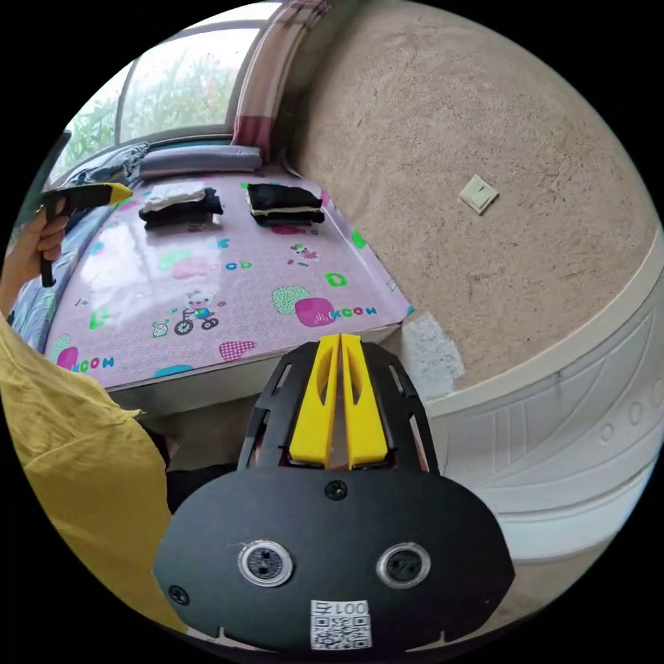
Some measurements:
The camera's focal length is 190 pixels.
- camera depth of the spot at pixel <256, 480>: 4.6 cm
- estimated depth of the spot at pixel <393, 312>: 73.5 cm
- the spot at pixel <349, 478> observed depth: 4.7 cm
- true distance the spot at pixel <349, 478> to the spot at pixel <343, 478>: 0.2 cm
